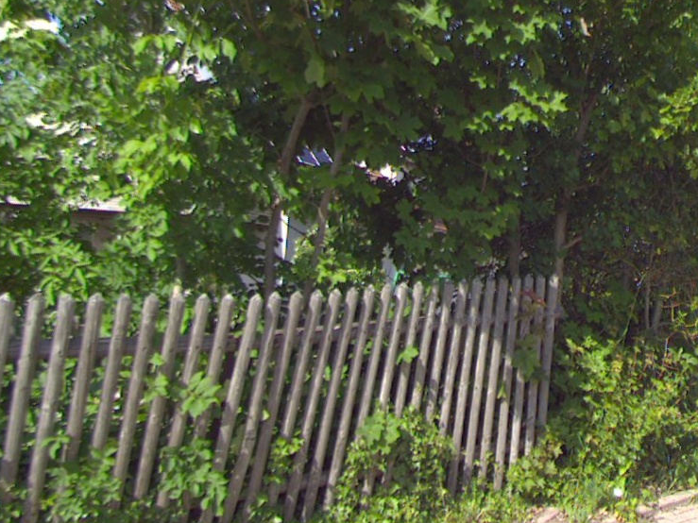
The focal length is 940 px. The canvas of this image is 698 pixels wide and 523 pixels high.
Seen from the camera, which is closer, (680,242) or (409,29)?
(409,29)

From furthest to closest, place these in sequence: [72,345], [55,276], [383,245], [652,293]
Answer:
[383,245]
[652,293]
[55,276]
[72,345]

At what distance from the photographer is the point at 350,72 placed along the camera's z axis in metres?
4.11

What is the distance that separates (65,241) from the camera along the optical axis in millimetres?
5326

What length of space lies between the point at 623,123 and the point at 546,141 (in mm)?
532

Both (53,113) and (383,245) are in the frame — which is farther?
(383,245)

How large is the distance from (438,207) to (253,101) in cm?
107

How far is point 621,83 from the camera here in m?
5.52

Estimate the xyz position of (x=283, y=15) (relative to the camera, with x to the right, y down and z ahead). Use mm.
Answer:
(-247, -945, 3838)

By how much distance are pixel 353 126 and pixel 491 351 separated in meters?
1.40

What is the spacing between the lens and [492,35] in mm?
4235

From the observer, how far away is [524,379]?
4955mm

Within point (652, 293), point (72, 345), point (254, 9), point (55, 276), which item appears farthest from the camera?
point (652, 293)

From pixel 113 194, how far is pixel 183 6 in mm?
795

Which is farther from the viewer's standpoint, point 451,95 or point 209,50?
point 451,95

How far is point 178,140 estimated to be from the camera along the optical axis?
3.97m

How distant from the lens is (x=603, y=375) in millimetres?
5193

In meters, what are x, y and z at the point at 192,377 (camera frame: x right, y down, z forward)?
(-0.61, 0.45, 3.92)

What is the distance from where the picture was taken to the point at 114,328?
12.4 ft

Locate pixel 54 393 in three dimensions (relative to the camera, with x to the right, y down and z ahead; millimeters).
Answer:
(-1122, 492, 3871)

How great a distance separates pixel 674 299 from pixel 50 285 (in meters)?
3.70

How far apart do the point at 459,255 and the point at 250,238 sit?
4.66 feet

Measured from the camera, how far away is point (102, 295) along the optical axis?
446 cm
